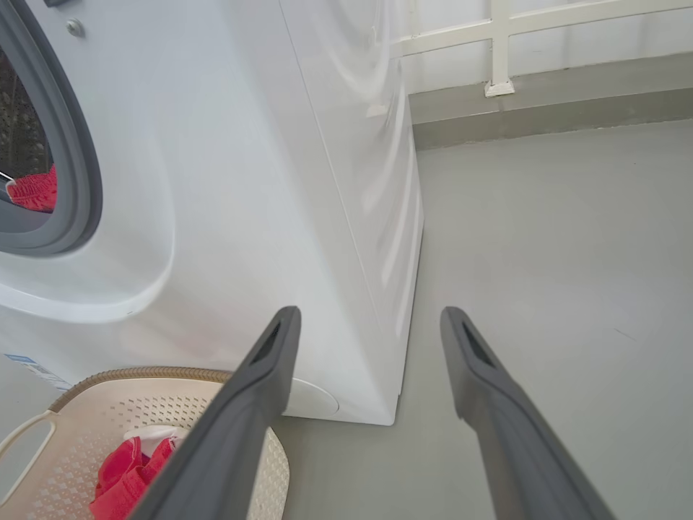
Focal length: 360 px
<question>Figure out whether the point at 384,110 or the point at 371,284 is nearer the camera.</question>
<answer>Going with the point at 371,284.</answer>
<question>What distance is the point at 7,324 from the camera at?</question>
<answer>Estimated at 41.8cm.</answer>
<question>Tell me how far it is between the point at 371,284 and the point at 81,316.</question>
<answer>Somewhere around 29.7cm.</answer>
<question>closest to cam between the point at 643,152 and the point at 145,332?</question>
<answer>The point at 145,332 is nearer the lens.</answer>
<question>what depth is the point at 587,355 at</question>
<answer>Depth: 40.9cm.</answer>
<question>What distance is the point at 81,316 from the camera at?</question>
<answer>Close to 36.5cm.</answer>
